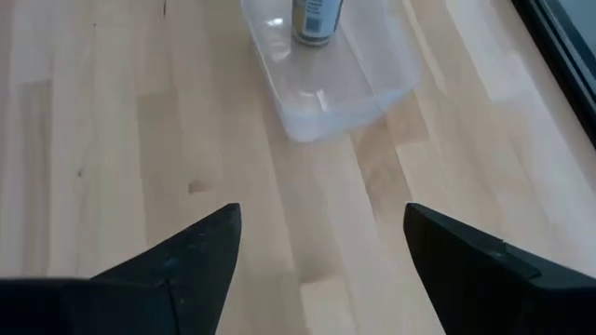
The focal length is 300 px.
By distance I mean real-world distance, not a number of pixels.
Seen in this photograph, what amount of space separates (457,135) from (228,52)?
299 mm

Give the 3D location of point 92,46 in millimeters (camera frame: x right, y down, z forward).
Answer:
(-261, -153, 379)

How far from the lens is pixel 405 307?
0.975 feet

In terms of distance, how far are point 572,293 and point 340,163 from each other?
289 mm

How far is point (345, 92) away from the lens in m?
0.369

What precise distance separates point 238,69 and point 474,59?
0.305 metres

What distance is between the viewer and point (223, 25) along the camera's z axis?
395mm

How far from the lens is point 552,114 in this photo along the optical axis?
0.369 meters

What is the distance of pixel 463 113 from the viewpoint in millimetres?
367

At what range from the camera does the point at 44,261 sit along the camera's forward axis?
0.301 m

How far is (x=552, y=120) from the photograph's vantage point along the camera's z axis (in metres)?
0.367

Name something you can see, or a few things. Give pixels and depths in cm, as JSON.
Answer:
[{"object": "tray", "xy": [328, 83], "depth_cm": 37.3}]

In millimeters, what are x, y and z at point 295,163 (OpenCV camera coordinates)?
(-3, -5, 340)

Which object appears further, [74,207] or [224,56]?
[224,56]

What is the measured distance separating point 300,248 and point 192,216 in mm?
119

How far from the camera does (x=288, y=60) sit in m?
0.381

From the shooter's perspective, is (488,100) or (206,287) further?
(488,100)

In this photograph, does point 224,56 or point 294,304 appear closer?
point 294,304
